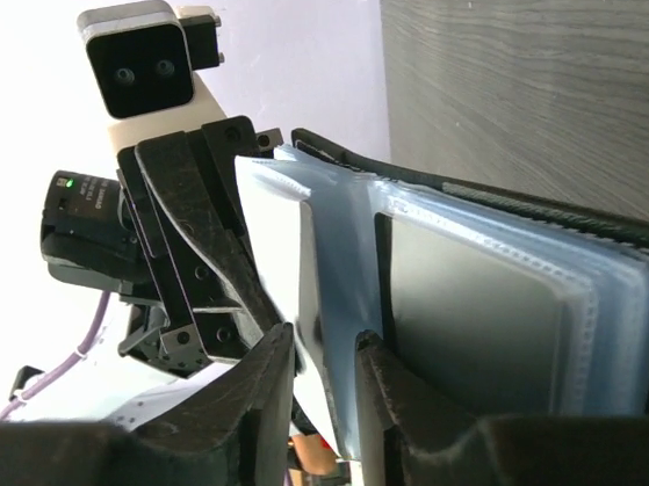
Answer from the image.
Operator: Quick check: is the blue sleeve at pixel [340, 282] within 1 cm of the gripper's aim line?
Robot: No
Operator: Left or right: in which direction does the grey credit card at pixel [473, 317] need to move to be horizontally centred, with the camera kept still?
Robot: Left
